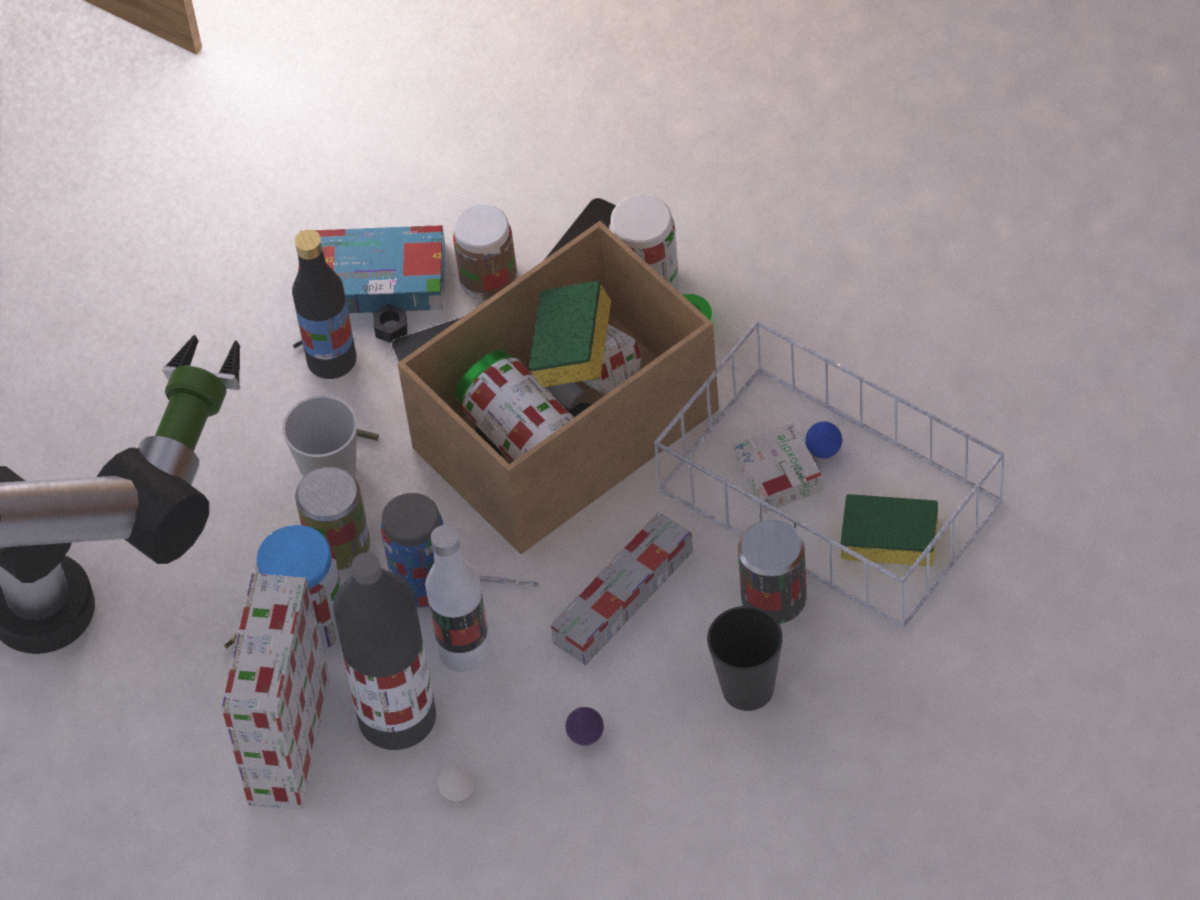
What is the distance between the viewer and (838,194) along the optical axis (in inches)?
191.11

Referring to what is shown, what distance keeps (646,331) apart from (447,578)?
1.613ft

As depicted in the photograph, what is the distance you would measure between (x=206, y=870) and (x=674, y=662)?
22.43 inches

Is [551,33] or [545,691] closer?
[545,691]

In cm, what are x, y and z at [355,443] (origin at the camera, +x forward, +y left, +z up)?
(459.8, 28.0, 0.7)

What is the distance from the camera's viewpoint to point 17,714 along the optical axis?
450.9 centimetres

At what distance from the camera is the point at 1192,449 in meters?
4.611

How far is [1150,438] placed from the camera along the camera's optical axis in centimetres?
462.3

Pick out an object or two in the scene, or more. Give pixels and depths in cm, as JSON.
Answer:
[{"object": "nut", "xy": [387, 316], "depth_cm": 478.1}, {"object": "sponge", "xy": [889, 528], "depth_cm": 453.3}]

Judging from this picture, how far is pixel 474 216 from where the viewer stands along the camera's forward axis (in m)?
4.735

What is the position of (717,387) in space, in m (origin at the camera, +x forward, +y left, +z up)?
(4.649, -0.136, 0.072)

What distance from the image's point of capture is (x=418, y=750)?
444.9 centimetres

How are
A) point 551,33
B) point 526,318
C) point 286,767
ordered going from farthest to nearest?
point 551,33, point 526,318, point 286,767

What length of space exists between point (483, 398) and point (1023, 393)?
0.635m

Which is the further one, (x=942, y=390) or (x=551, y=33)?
(x=551, y=33)

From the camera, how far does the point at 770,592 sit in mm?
4452

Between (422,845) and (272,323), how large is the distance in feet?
2.441

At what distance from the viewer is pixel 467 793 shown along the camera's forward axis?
4.388 meters
